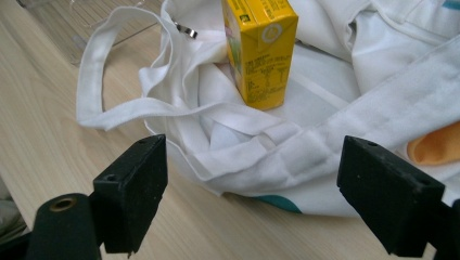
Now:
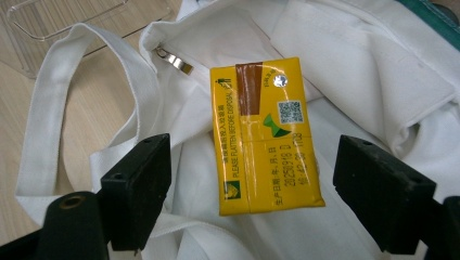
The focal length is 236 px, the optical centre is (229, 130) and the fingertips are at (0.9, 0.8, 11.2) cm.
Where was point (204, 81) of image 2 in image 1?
[208, 38]
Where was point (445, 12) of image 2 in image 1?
out of view
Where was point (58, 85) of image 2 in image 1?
[96, 63]
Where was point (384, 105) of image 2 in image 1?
[332, 21]
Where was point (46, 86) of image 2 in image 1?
[88, 63]
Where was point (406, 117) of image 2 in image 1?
[345, 19]
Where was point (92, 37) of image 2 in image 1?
[122, 25]
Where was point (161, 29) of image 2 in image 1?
[174, 2]
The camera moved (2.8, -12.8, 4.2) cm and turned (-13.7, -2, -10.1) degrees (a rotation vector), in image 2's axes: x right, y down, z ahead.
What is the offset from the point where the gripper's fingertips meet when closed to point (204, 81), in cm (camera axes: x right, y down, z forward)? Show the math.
In image 1: (208, 38)
Lens distortion: small
Without the rotation = (208, 38) rotated by (13.7, 2, 10.1) degrees = (238, -37)
Disparity in y = -37 - 81 = -118 px
Pixels from centre = -37 - 130 = -167 px
Depth = (focal length · move down - pixels from centre · move ahead) / disparity = (236 · (-12.8) - (-167) · 4.2) / (-118) = (-3020.8 - (-701.4)) / (-118) = -2319.4 / (-118) = 19.7 cm
Right of the camera = (x - centre x) · depth / focal length = (204 - 229) · 19.7 / 236 = -2.1 cm
Down from the camera = (y - centre y) · depth / focal length = (81 - 130) · 19.7 / 236 = -4.1 cm
From the fingertips = (right, down, depth) - fingertips = (-2.1, -4.1, 19.7) - (0.9, 0.8, 11.2) = (-3.0, -4.9, 8.5) cm
Between the fingers? no
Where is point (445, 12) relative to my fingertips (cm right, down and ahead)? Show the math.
In image 1: out of view, so can't triangulate
Depth by eye ≈ 15.8 cm
Right of the camera = (x - centre x) · depth / focal length = (445 - 229) · 15.8 / 236 = 14.5 cm
Down from the camera = (y - centre y) · depth / focal length = (12 - 130) · 15.8 / 236 = -7.9 cm
From the fingertips = (right, down, depth) - fingertips = (14.5, -7.9, 15.8) - (0.9, 0.8, 11.2) = (13.6, -8.7, 4.6) cm
Between the fingers? no
